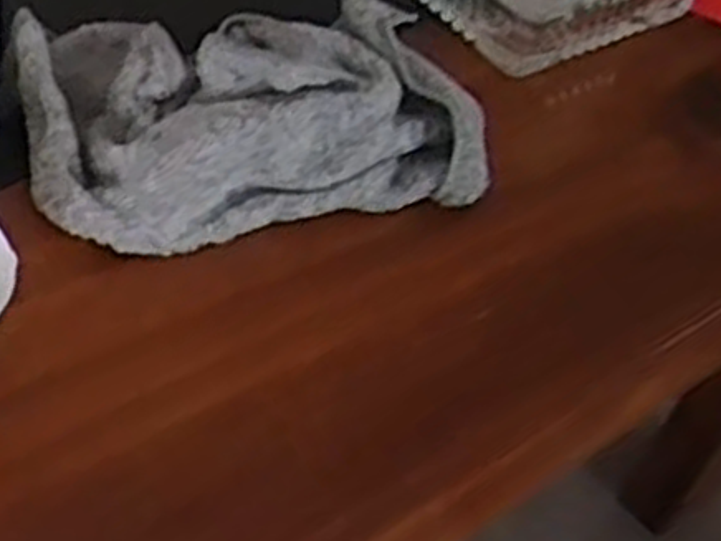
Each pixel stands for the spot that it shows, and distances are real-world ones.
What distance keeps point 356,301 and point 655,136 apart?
17.8 centimetres

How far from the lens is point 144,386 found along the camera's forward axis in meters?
0.425

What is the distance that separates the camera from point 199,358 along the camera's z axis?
1.431 feet

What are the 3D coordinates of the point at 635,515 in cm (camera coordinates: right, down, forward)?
(26.2, 23.4, 126.5)

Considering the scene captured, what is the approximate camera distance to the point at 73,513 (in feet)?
1.269

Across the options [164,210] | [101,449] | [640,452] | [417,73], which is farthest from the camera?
[640,452]

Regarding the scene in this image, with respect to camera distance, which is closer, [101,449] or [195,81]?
[101,449]

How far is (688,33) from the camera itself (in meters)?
0.609

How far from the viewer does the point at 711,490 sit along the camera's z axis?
50.61 inches

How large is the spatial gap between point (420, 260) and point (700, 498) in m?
0.881

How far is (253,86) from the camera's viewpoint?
1.549 feet

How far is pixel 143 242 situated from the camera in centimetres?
44.8

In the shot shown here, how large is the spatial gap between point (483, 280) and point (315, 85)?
0.097 meters

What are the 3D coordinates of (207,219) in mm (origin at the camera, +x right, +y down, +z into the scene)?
(-57, -19, 465)

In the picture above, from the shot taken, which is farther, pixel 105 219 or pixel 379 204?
pixel 379 204

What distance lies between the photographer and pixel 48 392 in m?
0.419

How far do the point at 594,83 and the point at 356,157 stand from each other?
14.8 centimetres

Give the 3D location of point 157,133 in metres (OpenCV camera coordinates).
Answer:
(-0.074, -0.050, 0.455)

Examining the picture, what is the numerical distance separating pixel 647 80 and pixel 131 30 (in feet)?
0.769

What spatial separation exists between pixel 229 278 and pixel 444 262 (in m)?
0.082

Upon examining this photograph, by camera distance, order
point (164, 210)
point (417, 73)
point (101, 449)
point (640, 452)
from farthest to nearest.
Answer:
point (640, 452) → point (417, 73) → point (164, 210) → point (101, 449)

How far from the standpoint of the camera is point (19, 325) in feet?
1.426
